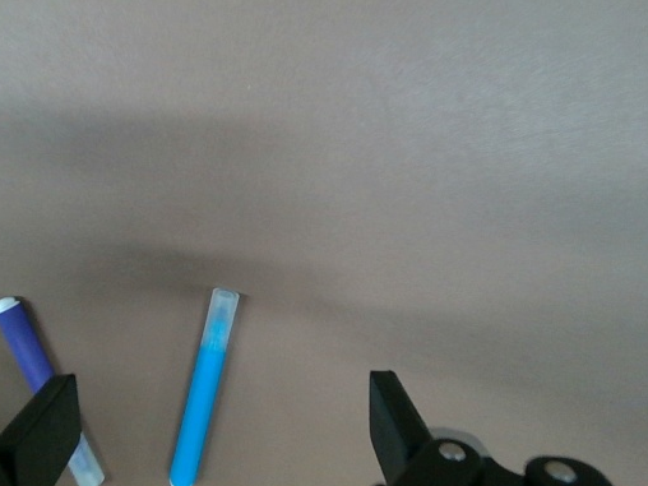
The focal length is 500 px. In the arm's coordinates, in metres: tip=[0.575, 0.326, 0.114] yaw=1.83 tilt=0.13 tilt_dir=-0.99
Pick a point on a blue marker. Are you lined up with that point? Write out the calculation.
Blue marker: at (223, 300)
Spot straight below the gripper: (261, 272)
Error right in the image ≈ -0.022 m
Error up in the image ≈ -0.017 m
Image right, in the arm's axes = (cos(yaw), sin(yaw)) = (cos(1.83), sin(1.83)) = (-0.256, 0.967)
Image up, in the arm's axes = (-sin(yaw), cos(yaw)) = (-0.967, -0.256)
Move = error right × image right + error up × image up = -0.022 × (-0.256, 0.967) + (-0.017) × (-0.967, -0.256) = (0.022, -0.017) m
New position = tip + move = (0.575, 0.326) + (0.022, -0.017) = (0.597, 0.309) m
Length of the move = √(0.022² + (-0.017)²) = 0.028 m
Lined up (within 0.02 m)? 0.028 ≥ 0.02, so no
